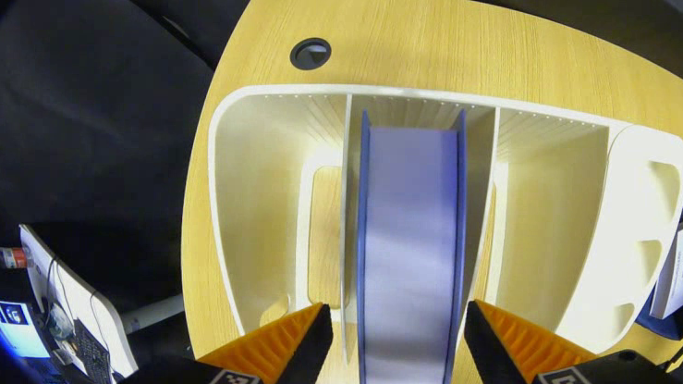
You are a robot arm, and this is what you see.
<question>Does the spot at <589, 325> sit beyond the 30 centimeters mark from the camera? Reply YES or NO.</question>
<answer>NO</answer>
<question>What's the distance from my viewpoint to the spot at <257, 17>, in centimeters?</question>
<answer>approx. 35.4 centimeters</answer>
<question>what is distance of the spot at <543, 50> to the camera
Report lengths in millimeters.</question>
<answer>approx. 286 millimeters</answer>
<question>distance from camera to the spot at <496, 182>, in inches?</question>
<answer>approx. 11.3 inches</answer>
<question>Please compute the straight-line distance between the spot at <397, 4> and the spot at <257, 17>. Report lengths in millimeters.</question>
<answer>approx. 206 millimeters</answer>
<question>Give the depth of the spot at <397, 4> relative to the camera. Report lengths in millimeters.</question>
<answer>approx. 322 millimeters</answer>
